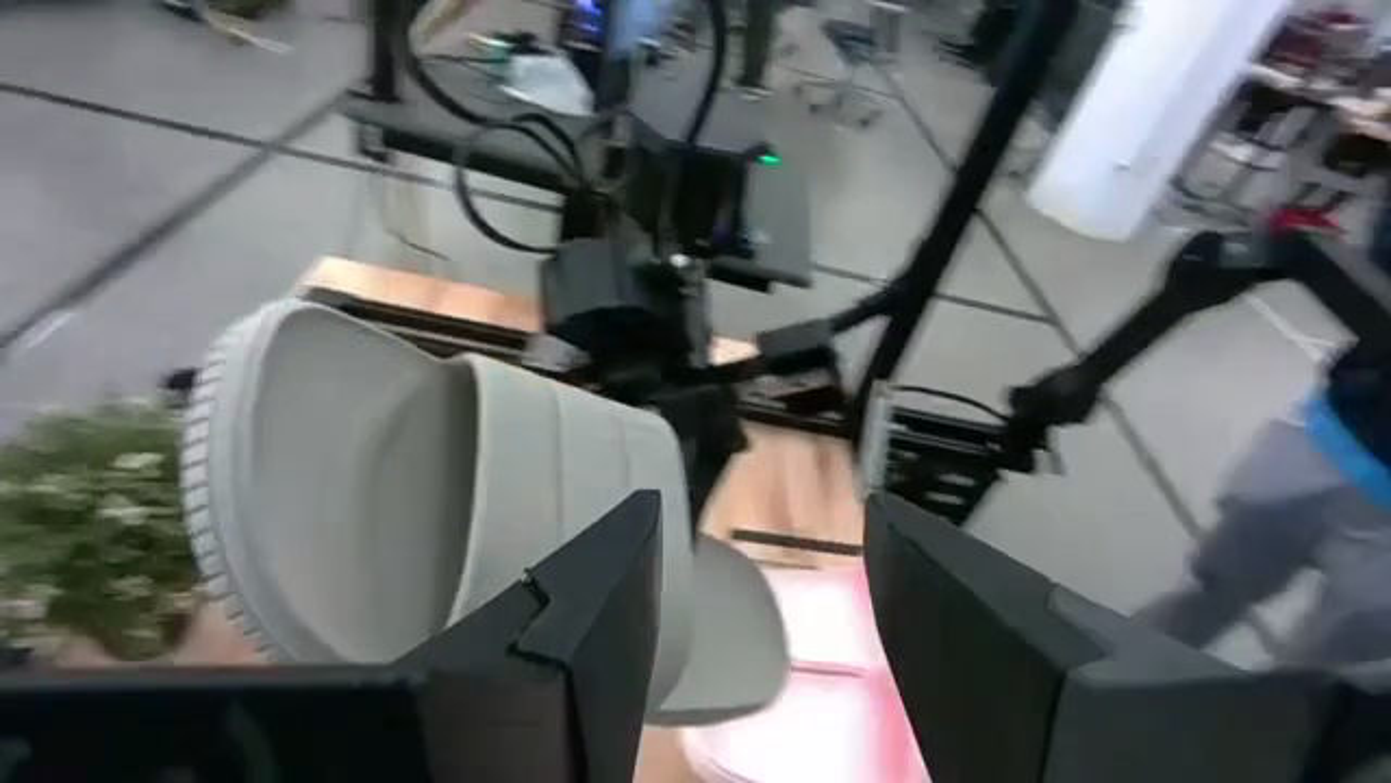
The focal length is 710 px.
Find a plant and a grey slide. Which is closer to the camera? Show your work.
Plant: pixel (98, 573), depth ≈ 46.0 cm
Grey slide: pixel (335, 453), depth ≈ 17.3 cm
Comparison: 17.3 < 46.0
Answer: grey slide
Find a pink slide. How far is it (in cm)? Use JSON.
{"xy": [833, 736], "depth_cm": 47.1}
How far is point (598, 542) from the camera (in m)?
0.084
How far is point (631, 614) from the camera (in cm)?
8.0
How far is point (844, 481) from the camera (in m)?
0.888
